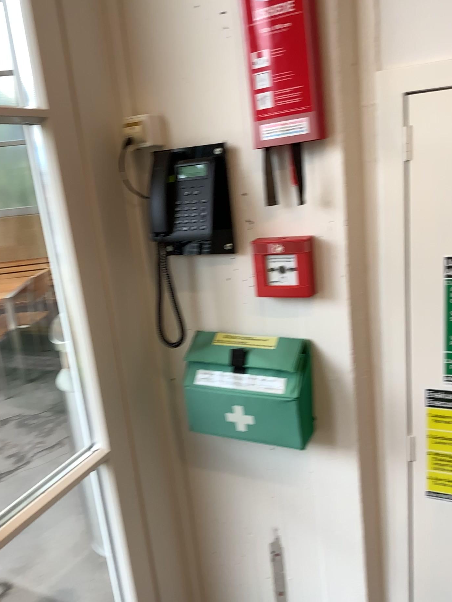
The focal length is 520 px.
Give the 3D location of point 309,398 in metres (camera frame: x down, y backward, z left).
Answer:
(0.23, -1.25, -0.20)

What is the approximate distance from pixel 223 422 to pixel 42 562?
120 cm

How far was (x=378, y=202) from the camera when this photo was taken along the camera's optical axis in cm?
111

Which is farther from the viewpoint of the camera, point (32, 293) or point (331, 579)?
point (32, 293)

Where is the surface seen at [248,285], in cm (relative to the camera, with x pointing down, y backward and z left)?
(-4, -125, -5)

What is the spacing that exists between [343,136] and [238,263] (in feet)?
1.23

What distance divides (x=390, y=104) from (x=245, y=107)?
300mm

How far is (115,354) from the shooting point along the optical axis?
4.21ft

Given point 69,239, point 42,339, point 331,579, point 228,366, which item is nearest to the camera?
point 69,239

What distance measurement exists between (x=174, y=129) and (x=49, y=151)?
296 millimetres

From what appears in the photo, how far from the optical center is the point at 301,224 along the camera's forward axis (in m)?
1.15

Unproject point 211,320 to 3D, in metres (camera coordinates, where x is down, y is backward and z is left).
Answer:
(0.05, -1.33, 0.04)

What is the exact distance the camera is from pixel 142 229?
128 centimetres

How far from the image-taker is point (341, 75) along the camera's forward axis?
1052 mm

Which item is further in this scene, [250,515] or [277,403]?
[250,515]

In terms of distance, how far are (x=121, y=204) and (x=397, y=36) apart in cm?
70

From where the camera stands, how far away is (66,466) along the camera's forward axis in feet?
4.04

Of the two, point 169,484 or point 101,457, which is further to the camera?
point 169,484

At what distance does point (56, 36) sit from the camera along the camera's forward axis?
3.54 feet

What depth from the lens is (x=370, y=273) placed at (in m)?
1.16

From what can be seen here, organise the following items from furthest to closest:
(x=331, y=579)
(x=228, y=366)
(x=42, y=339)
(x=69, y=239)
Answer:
1. (x=42, y=339)
2. (x=331, y=579)
3. (x=228, y=366)
4. (x=69, y=239)

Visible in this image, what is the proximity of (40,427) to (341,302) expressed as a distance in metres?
1.14

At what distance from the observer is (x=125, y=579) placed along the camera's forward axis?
1.41 metres
